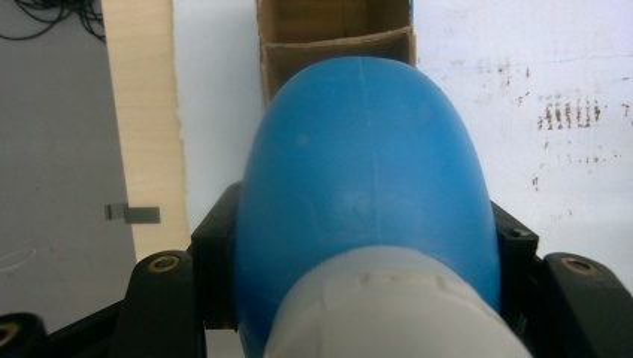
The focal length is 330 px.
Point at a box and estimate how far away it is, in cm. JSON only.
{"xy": [312, 30], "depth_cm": 35.6}
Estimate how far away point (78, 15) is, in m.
1.009
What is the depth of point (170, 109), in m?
0.386
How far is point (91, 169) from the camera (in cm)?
105.7
